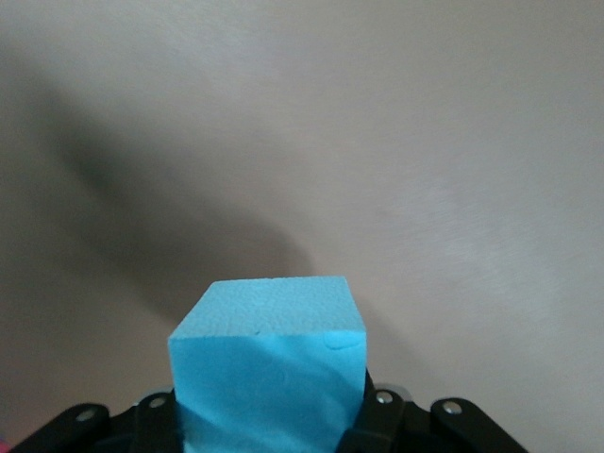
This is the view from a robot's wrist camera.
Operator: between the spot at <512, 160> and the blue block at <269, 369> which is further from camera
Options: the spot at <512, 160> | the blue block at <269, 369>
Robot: the spot at <512, 160>
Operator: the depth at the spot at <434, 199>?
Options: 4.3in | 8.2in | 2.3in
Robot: 8.2in
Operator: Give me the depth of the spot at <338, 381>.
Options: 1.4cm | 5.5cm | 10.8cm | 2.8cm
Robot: 10.8cm
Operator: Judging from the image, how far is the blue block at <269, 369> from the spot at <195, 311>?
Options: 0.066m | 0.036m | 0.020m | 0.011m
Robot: 0.036m
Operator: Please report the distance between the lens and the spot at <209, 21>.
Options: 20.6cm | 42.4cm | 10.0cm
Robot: 20.6cm
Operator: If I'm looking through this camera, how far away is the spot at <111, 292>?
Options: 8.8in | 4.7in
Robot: 8.8in
